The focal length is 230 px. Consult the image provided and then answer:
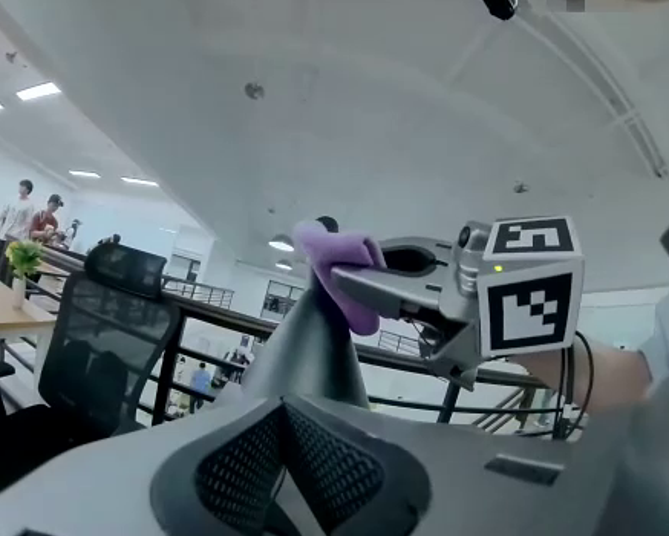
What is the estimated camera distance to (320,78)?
213.9cm

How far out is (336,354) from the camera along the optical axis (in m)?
0.23

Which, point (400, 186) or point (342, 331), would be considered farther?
point (400, 186)

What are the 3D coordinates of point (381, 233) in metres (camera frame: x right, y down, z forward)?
(1.129, -0.813, 5.508)

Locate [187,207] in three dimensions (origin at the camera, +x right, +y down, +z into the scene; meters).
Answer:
(-2.426, -1.061, 3.315)

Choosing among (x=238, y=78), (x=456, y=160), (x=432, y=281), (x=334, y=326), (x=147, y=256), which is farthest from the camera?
(x=456, y=160)

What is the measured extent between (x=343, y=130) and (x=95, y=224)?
20.289 ft

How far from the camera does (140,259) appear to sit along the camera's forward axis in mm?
658

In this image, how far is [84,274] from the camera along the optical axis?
0.56 meters

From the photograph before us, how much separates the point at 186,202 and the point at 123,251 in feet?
10.30

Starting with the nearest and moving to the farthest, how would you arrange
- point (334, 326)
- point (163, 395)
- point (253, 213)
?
point (334, 326)
point (163, 395)
point (253, 213)

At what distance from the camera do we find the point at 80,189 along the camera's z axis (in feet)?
12.45

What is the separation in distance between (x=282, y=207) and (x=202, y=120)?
2662mm

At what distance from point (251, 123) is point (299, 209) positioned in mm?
2289

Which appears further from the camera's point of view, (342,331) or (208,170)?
(208,170)

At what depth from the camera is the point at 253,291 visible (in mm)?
7415

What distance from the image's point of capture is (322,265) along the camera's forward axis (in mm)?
215

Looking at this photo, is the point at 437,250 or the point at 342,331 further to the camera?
the point at 342,331

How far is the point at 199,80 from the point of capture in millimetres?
1812

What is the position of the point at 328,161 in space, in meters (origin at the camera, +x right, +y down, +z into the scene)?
(-0.056, -1.646, 3.426)

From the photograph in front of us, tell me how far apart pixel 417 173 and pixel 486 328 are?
12.624 feet

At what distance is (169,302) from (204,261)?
510.1cm

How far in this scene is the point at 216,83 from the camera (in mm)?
2076
